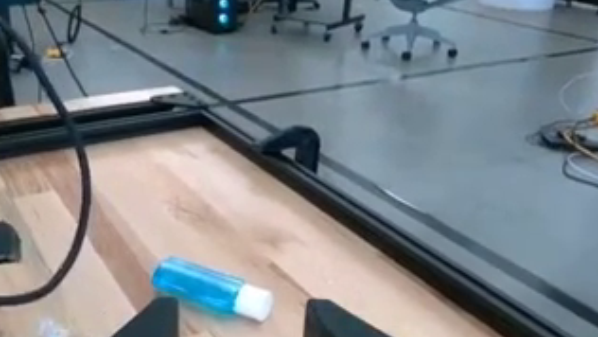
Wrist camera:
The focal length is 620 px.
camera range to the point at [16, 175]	63.2 cm.
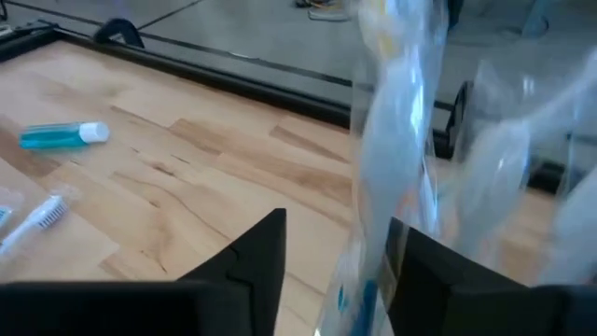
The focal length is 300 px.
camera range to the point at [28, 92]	45.5 cm.
